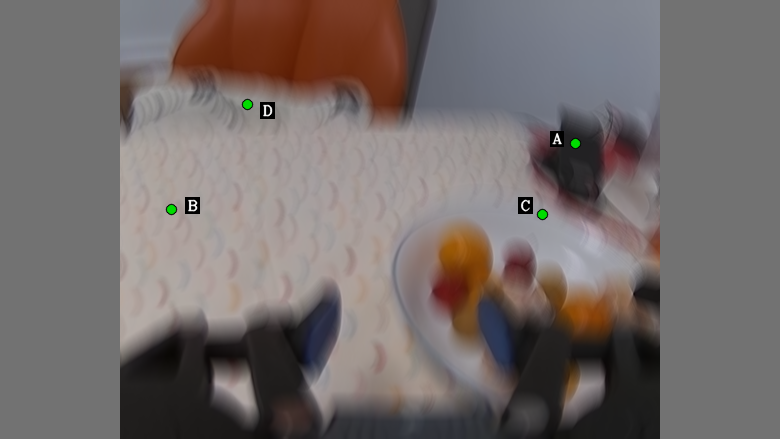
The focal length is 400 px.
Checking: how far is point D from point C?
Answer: Straight line: 54.5 centimetres.
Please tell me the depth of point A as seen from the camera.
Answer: It's roughly 44.6 centimetres from the lens.
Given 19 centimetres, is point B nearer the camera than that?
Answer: no
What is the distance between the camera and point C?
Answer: Approximately 32.6 centimetres.
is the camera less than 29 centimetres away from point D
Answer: no
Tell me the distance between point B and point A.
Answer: Just about 44.4 centimetres.
